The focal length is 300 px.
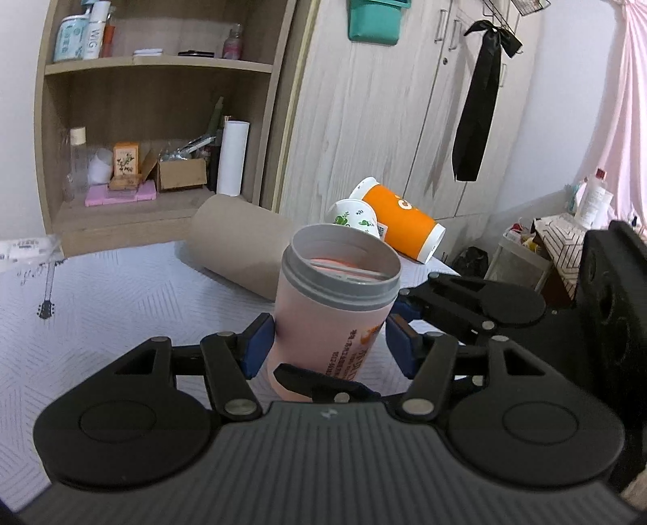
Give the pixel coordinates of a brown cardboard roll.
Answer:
(239, 246)

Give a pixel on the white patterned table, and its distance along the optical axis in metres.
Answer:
[101, 315], 0.198 metres

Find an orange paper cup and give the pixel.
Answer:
[398, 224]

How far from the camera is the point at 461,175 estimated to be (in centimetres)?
78.2

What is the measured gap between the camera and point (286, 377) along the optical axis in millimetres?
140

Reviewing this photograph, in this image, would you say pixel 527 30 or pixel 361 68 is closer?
pixel 361 68

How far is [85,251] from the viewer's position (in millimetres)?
459

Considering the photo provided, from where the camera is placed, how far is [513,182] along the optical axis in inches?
47.93

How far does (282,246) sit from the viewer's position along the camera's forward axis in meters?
0.247

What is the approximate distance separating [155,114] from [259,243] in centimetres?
67.2

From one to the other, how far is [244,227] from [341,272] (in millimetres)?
137

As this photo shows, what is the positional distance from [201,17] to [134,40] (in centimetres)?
19.0

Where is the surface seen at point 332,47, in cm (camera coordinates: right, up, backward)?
(1.1, 39.8, -49.9)

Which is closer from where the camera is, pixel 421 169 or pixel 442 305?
pixel 442 305

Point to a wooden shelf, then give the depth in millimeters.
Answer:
[162,197], 607 millimeters

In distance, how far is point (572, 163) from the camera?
3.094 ft

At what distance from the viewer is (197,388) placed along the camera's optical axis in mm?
176

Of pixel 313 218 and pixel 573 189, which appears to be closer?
pixel 313 218

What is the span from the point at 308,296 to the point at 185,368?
2.31 inches

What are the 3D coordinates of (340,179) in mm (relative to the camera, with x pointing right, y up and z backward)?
(31, 164, -689)

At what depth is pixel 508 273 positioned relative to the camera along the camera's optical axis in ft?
3.207
